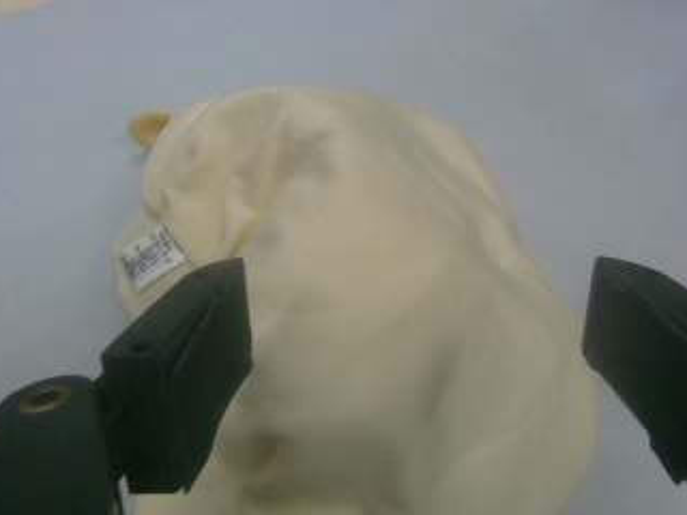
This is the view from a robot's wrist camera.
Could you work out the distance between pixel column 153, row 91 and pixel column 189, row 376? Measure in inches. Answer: They're about 9.4 in apart.
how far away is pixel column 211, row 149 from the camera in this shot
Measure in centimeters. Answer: The camera is 17.7 cm from pixel column 211, row 149.
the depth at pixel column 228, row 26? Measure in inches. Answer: Its depth is about 12.0 in.
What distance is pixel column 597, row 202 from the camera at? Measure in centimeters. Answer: It's 26.5 cm away.
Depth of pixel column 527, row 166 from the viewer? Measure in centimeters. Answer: Its depth is about 27.4 cm.
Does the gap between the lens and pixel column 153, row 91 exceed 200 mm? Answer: yes
